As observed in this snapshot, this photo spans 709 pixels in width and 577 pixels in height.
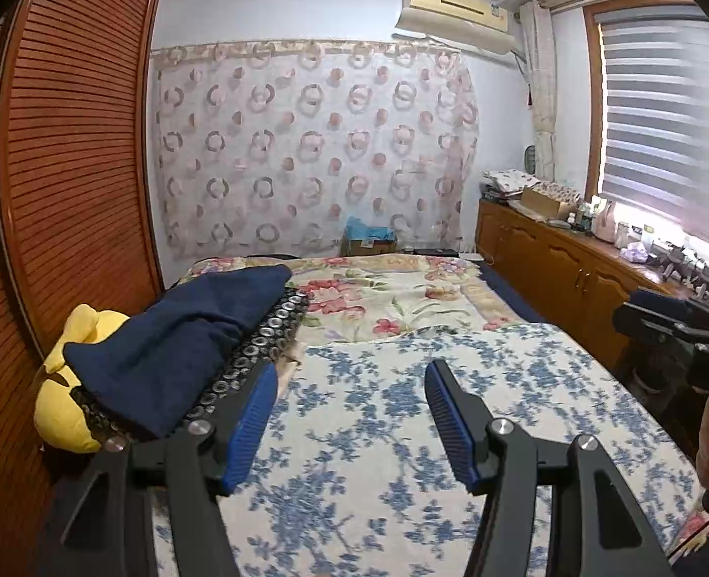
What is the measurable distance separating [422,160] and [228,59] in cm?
154.6

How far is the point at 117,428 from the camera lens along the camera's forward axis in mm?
196

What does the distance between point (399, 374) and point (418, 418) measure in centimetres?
8.2

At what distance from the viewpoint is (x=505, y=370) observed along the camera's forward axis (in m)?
0.414

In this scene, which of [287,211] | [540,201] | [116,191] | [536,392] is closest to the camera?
[536,392]

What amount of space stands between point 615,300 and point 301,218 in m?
1.974

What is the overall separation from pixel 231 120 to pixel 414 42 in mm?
1381

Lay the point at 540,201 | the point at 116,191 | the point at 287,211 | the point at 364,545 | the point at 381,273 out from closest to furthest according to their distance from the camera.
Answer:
the point at 364,545 < the point at 116,191 < the point at 381,273 < the point at 540,201 < the point at 287,211

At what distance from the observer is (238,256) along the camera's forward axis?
2.104 metres

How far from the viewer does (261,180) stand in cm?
191.3

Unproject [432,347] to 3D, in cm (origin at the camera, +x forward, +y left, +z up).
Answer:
(47.0, -12.4, -9.3)

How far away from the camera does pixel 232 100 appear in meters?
1.634

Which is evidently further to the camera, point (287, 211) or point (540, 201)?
point (287, 211)

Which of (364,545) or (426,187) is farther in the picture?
(426,187)

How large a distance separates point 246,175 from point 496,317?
1.725 m

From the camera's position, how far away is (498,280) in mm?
1401

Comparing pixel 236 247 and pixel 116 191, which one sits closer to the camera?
pixel 116 191

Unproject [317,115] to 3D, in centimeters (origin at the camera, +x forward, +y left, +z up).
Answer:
(180.0, 24.6, 114.1)

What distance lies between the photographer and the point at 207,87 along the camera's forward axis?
1.550 metres

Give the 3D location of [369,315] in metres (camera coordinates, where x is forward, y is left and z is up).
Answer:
(1.076, -0.054, -0.095)

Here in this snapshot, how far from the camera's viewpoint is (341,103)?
1787 mm

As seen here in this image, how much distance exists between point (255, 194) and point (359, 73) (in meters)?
1.095

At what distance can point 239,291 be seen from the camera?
38.5 centimetres
